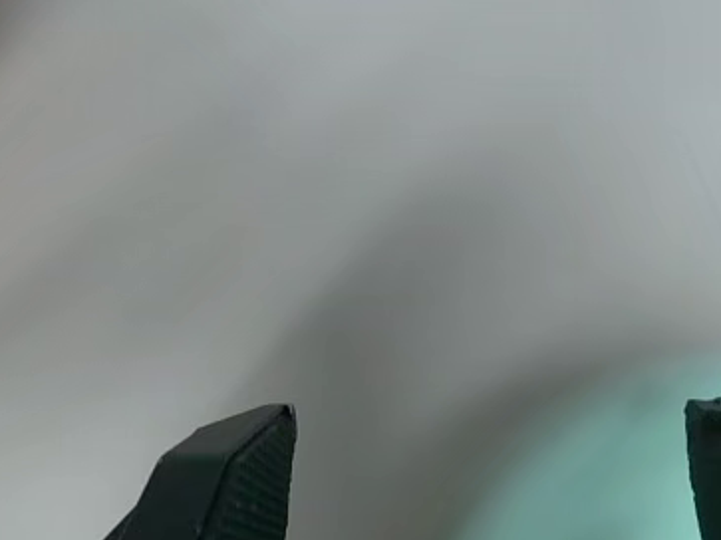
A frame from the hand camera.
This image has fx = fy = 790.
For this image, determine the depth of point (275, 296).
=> The depth is 0.174m.
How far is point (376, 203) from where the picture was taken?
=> That's 0.189m.
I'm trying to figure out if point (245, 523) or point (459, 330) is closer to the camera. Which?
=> Point (245, 523) is closer.
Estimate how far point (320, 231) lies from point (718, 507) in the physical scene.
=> Best guess: 0.115m.
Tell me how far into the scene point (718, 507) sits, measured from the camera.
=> Its depth is about 0.088m.
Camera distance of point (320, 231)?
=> It's 0.183m away.
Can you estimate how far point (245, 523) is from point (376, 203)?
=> Around 0.121m.
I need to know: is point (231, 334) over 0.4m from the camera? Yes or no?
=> No
